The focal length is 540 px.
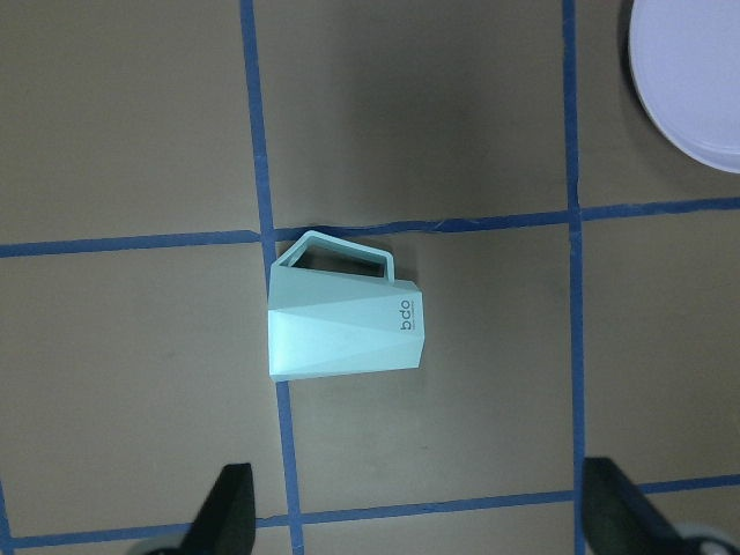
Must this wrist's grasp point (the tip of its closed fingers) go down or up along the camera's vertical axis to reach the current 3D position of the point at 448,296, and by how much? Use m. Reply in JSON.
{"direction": "up", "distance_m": 0.044}

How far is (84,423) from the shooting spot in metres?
0.431

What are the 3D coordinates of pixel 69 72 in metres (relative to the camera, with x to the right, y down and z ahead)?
(-0.224, -0.153, 0.394)

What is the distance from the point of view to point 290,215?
0.416m

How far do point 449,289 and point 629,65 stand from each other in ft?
0.724

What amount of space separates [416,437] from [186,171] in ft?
0.922

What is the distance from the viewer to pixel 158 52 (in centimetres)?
39.5

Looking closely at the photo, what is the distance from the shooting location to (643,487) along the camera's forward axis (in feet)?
1.520

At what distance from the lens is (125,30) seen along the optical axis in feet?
1.287

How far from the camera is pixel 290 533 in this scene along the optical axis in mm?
452

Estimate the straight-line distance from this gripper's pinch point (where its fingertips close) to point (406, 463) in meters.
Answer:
0.305

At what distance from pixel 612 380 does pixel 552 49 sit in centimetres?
27.1

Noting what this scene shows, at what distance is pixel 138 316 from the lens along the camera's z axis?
421mm

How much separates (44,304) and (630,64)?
47.6 centimetres

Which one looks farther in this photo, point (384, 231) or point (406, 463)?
point (406, 463)

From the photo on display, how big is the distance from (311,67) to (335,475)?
326 mm

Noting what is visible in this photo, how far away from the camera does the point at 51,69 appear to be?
394mm

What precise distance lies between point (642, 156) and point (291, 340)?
307 mm

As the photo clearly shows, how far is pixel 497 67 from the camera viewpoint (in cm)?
40.8

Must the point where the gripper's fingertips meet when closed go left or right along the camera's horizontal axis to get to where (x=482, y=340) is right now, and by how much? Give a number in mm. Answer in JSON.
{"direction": "right", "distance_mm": 77}

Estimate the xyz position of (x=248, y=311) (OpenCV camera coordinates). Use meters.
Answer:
(-0.099, 0.025, 0.425)

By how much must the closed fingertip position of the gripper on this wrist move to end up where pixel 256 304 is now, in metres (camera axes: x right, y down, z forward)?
(-0.105, -0.038, 0.264)

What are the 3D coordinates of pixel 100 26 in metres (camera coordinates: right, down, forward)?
(-0.200, -0.186, 0.391)

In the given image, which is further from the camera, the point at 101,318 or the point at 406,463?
the point at 406,463

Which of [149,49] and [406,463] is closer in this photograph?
[149,49]
